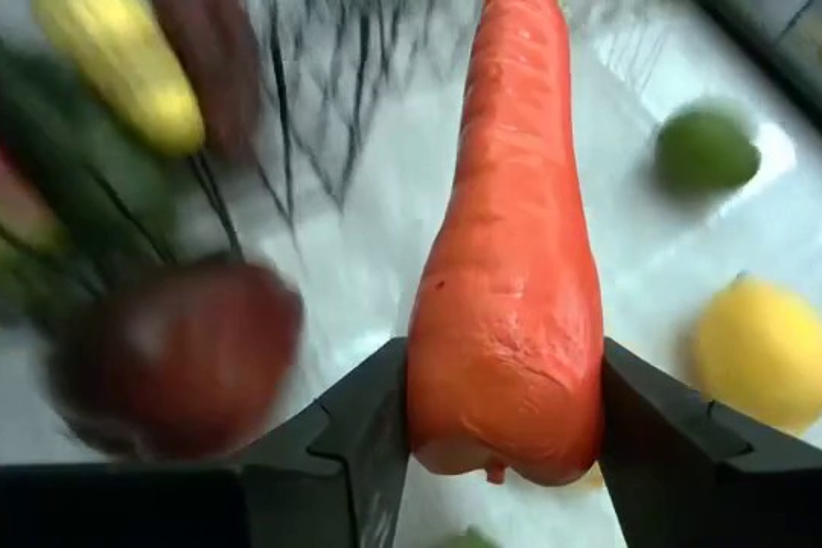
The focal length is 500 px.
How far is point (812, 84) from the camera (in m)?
0.359
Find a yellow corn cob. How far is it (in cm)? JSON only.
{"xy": [104, 31], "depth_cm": 21.5}
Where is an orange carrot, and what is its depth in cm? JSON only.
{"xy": [507, 318], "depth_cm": 8.8}
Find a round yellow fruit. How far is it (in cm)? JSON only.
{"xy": [764, 356], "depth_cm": 21.1}
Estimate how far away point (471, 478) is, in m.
0.209
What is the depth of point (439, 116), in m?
0.298
